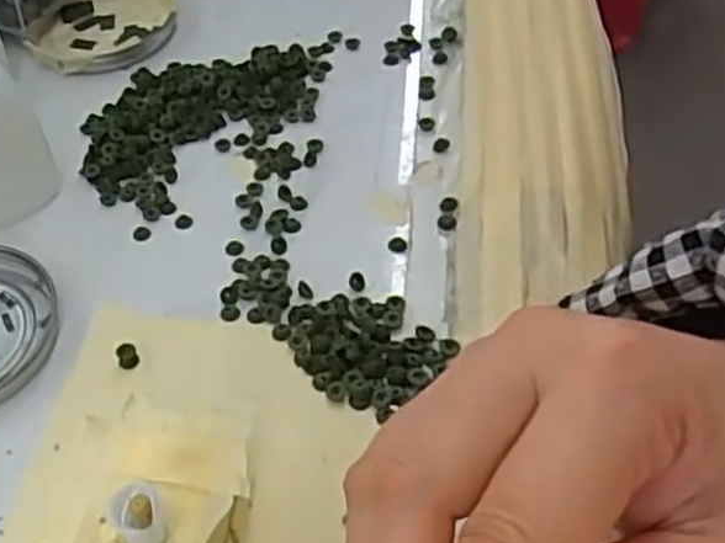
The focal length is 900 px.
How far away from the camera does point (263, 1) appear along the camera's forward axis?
488 mm

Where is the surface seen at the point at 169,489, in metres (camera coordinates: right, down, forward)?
(-0.054, 0.061, 0.247)

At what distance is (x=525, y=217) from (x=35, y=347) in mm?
190

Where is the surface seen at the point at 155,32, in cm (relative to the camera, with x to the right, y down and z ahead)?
(-10.4, -12.1, 44.7)

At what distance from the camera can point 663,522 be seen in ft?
0.62

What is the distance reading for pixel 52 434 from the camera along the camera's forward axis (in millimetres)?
293

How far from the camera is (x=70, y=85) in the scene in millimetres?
424

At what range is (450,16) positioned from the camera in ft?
1.50

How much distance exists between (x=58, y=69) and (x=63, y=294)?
150mm

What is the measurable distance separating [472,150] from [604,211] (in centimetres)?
5.6

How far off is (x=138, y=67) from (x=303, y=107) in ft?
0.30

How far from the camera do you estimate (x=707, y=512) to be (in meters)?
0.19

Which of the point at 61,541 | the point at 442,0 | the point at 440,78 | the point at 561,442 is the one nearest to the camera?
the point at 561,442

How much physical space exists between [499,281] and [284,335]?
0.263 feet

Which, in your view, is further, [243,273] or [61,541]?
[243,273]

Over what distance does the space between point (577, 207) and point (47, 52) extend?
0.26 metres

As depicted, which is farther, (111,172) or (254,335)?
(111,172)

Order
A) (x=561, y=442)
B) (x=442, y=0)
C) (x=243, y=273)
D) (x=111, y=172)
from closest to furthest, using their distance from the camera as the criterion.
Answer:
1. (x=561, y=442)
2. (x=243, y=273)
3. (x=111, y=172)
4. (x=442, y=0)

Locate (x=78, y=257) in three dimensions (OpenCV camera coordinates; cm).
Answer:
(-11.3, -0.5, 34.7)

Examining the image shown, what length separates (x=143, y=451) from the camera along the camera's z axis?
254 millimetres

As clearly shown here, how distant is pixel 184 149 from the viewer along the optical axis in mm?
391

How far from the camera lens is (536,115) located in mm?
393

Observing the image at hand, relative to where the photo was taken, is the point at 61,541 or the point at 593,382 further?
the point at 61,541
